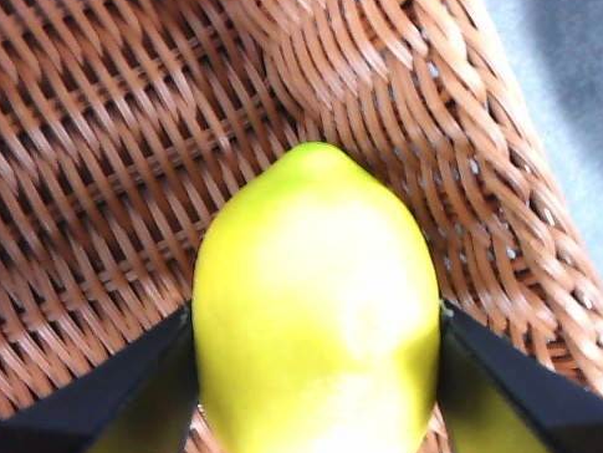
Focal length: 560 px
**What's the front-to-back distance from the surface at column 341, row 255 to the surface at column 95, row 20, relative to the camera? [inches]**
1.6 inches, approximately.

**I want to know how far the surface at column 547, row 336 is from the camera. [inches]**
It's roughly 5.1 inches from the lens.

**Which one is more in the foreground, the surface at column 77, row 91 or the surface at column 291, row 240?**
The surface at column 291, row 240, it seems.

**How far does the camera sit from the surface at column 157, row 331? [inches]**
Looks like 4.4 inches.

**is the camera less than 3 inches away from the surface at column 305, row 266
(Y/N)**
N

